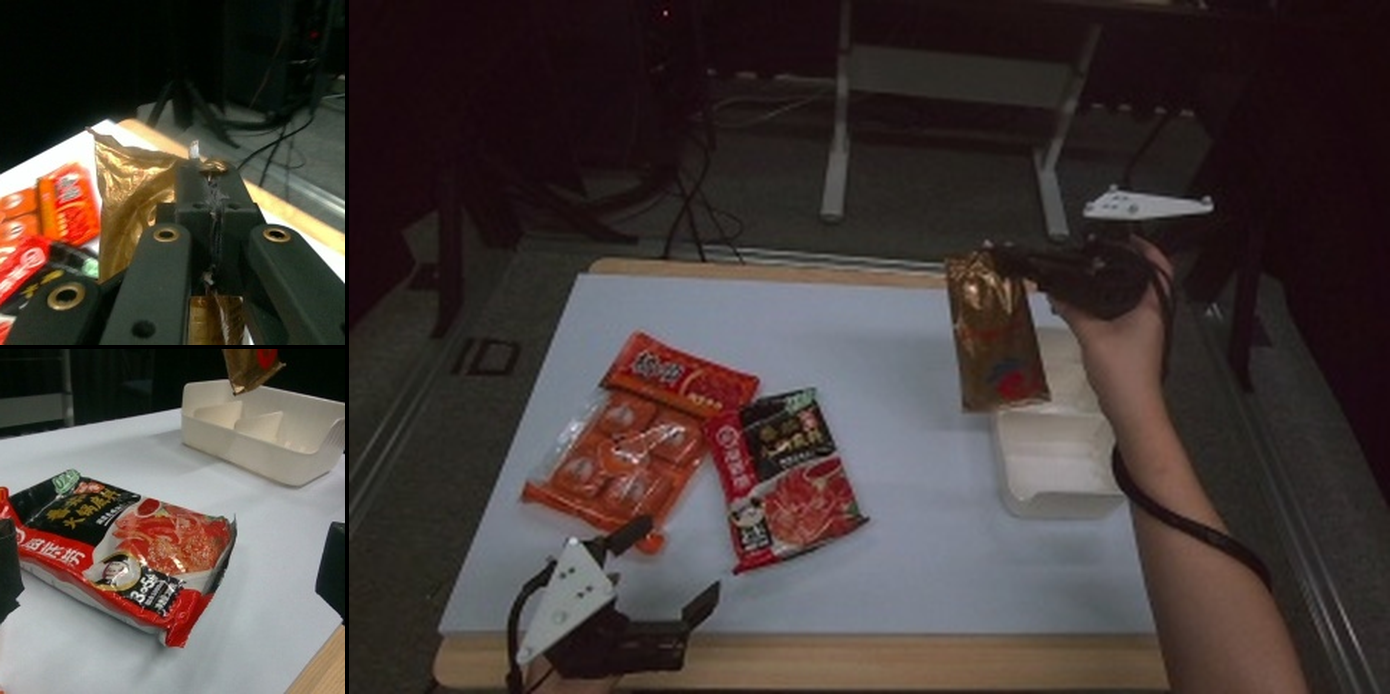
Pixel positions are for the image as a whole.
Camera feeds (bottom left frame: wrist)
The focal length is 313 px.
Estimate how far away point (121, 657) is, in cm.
19.2
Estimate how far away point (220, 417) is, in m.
0.520
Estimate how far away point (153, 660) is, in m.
0.192
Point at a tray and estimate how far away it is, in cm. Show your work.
Pixel: (280, 457)
Endpoints: (182, 415), (343, 449)
Size in the image = √((343 - 182)² + (449 - 415)²) = 165 px
True size ≈ 22.8 cm
Depth = focal length × true size / size in the image = 313 × 22.8 / 165 = 43.3 cm
